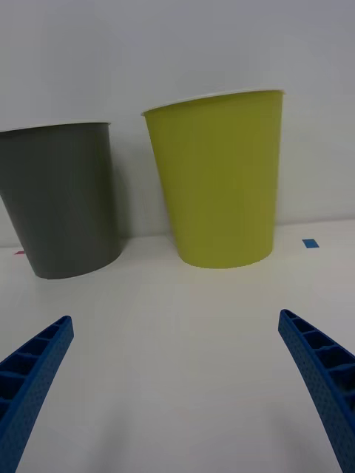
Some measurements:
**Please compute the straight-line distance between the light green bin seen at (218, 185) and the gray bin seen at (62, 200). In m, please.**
The distance is about 0.227 m.

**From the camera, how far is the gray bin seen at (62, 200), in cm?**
Roughly 42.5 cm from the viewpoint.

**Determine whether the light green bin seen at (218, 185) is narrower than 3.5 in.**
No.

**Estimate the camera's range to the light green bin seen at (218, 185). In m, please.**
It's about 0.380 m away.

